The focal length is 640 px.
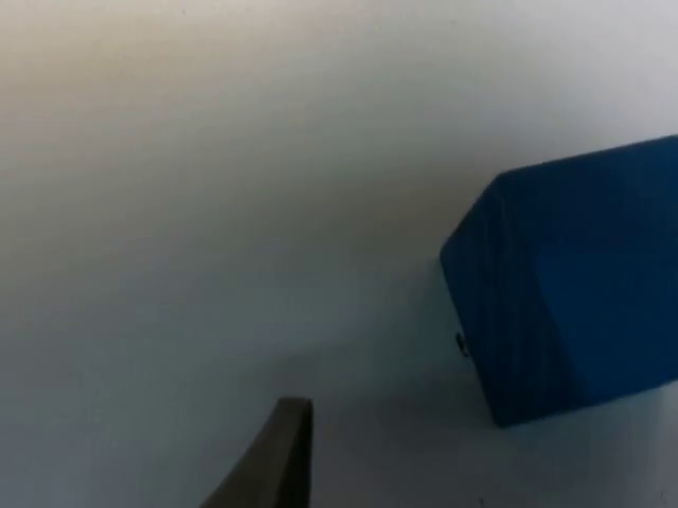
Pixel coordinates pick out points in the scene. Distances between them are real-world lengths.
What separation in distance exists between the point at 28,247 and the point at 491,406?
0.419ft

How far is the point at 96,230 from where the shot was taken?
174mm

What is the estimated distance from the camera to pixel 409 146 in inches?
7.63

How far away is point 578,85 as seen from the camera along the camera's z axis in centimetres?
20.8

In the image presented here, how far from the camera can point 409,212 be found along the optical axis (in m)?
0.187

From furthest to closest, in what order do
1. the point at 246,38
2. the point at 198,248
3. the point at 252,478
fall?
the point at 246,38 → the point at 198,248 → the point at 252,478

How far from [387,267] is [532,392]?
0.060 metres

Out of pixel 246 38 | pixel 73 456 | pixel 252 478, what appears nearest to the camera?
pixel 252 478

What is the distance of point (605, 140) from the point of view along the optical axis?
20.3 centimetres

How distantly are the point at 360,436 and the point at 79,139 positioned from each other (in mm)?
112

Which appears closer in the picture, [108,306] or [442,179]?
[108,306]

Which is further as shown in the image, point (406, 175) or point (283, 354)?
point (406, 175)

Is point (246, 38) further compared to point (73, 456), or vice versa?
point (246, 38)

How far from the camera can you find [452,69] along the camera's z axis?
20.4 cm

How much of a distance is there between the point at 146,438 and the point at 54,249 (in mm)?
56

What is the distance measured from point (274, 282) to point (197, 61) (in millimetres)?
72

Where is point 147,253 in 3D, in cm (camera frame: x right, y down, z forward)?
(-5.1, -0.5, 17.4)

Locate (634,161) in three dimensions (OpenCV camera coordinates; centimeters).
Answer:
(5.8, -2.2, 12.8)

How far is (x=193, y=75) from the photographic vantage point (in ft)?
0.631

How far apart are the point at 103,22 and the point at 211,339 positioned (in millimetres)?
102

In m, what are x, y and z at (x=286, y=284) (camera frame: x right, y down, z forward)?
(-0.014, 0.003, 0.176)

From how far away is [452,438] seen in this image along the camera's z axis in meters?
0.167

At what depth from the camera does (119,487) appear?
15.4 centimetres
